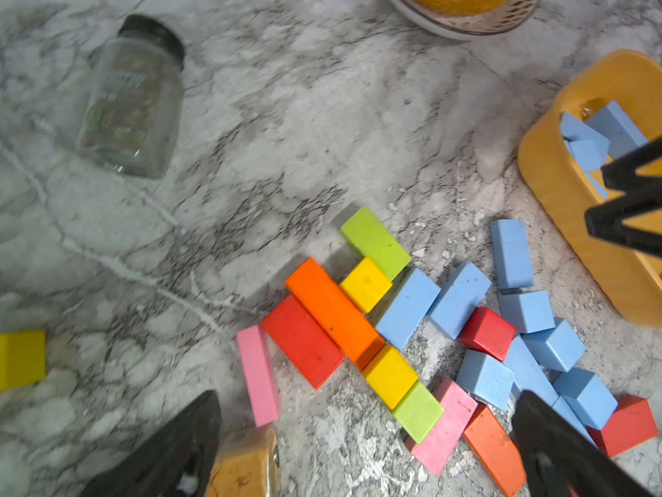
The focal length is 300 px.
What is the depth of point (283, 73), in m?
0.273
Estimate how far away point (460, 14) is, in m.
0.301
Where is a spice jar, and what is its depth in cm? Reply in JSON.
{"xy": [128, 132], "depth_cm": 20.0}
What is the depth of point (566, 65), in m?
0.346
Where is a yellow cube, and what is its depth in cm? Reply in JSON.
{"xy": [365, 285], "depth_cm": 22.3}
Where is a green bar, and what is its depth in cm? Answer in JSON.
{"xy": [362, 229], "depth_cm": 24.4}
